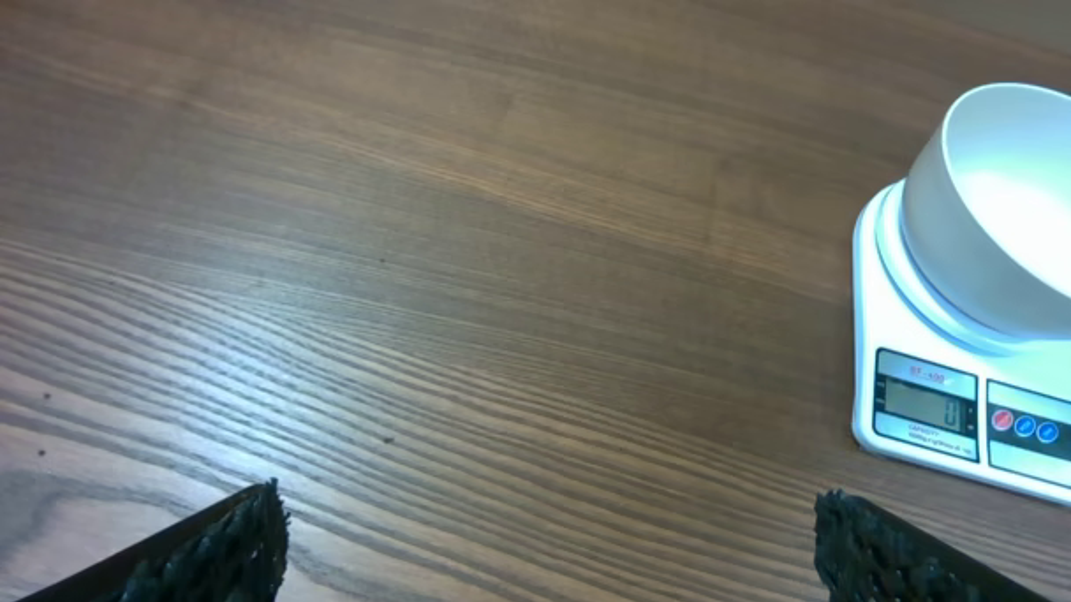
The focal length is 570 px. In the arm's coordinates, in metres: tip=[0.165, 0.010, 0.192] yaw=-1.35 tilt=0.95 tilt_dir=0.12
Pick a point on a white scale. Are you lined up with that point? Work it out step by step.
White scale: pixel (973, 405)
Where the gripper would land, going straight down: (501, 584)
Error right in the picture ≈ 0.277 m
Error up in the picture ≈ 0.100 m
Picture right, in the arm's axes = (cos(yaw), sin(yaw)) = (cos(-1.35), sin(-1.35)) = (0.219, -0.976)
Picture up, in the arm's axes = (-sin(yaw), cos(yaw)) = (0.976, 0.219)
Move = error right × picture right + error up × picture up = 0.277 × (0.219, -0.976) + 0.100 × (0.976, 0.219) = (0.158, -0.248) m
Target = tip + move = (0.165, 0.010) + (0.158, -0.248) = (0.323, -0.238) m
Length of the move = √(0.158² + (-0.248)²) = 0.294 m
Lined up (within 0.02 m)? 0.294 ≥ 0.02, so no
